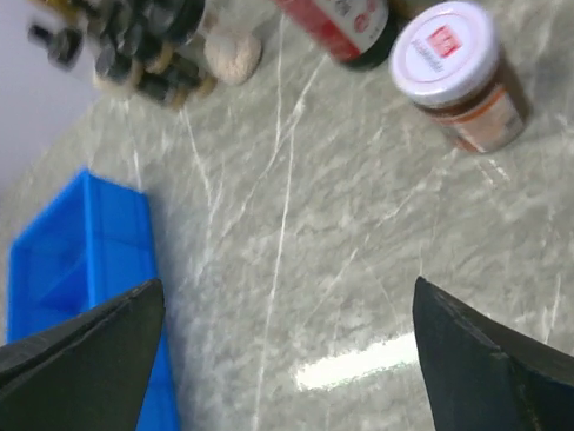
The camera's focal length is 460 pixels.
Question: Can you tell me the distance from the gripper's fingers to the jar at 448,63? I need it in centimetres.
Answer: 19 cm

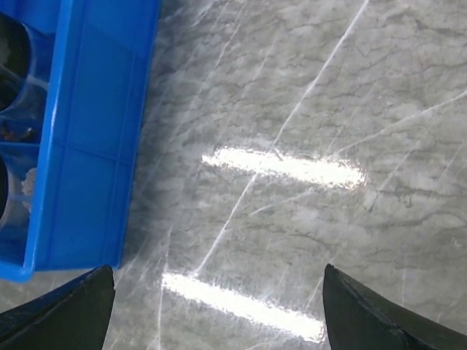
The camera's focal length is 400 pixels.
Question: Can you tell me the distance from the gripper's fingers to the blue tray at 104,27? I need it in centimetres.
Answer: 21 cm

